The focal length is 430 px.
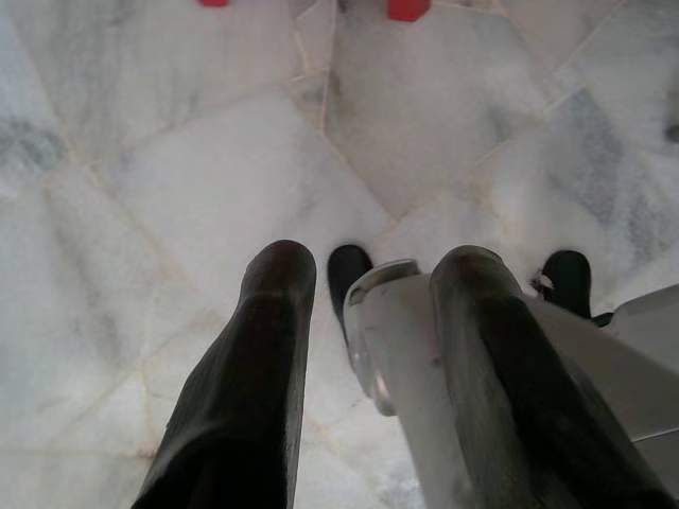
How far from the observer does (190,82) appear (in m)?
0.62

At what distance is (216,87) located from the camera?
2.047 ft

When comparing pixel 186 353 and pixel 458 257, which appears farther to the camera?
pixel 186 353

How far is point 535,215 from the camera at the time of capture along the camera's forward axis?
0.64 meters

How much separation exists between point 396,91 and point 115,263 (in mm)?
488

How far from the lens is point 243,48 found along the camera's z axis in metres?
0.62

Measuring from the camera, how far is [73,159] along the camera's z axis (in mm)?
630

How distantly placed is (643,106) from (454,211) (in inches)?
12.53

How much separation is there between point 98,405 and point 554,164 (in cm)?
77.7

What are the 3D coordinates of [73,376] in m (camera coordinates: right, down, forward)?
(-0.412, 0.186, 0.650)

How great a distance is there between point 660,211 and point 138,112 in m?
0.79

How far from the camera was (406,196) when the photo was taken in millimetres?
636

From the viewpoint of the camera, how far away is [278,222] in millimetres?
636

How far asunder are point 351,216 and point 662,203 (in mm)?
464

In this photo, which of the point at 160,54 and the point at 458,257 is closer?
the point at 458,257

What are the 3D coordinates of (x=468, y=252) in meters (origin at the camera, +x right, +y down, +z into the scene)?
(0.028, 0.000, 0.099)

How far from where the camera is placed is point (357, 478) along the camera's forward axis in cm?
65.9

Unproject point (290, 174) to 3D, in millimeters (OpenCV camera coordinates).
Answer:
(-79, -118, 633)

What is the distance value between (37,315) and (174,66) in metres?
0.43

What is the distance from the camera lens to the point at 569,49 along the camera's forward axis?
2.053ft
